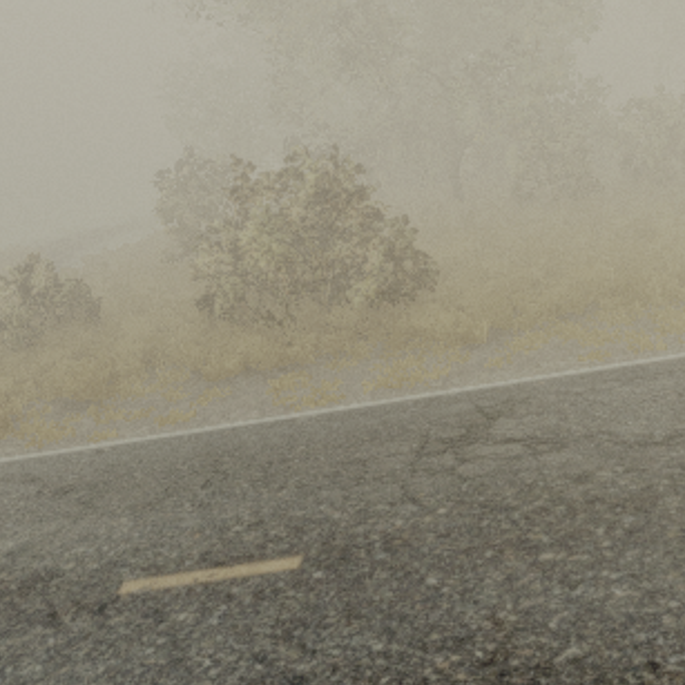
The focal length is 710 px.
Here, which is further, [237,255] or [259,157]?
[259,157]

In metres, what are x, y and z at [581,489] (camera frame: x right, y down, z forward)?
(2.42, 1.48, 6.94)

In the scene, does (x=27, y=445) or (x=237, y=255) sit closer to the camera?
(x=27, y=445)

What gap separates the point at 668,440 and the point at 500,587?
273 centimetres

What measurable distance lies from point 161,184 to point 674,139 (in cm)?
1590

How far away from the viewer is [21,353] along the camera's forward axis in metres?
18.1

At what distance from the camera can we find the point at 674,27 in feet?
101

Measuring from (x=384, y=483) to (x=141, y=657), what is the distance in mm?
2799

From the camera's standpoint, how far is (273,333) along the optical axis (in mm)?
14819

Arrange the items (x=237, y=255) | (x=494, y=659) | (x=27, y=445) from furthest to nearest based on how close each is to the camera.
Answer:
(x=237, y=255)
(x=27, y=445)
(x=494, y=659)

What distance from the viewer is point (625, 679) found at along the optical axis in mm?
4832

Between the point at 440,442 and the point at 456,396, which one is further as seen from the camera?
the point at 456,396

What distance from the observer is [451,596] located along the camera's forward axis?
6101 millimetres

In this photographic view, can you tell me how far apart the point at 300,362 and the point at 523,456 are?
599 cm

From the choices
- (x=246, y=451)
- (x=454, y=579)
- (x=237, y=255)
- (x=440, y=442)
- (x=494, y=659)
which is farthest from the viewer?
(x=237, y=255)

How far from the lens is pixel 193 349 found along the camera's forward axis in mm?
14199

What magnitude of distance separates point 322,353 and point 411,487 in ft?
19.2

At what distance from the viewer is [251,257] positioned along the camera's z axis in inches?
589

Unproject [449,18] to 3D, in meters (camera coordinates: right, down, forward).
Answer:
(3.69, -11.04, 23.44)

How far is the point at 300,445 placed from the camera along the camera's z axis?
967cm

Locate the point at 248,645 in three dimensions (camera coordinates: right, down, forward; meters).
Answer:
(-0.69, 2.47, 6.32)

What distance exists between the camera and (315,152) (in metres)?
24.9

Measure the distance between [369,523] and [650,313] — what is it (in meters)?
6.69
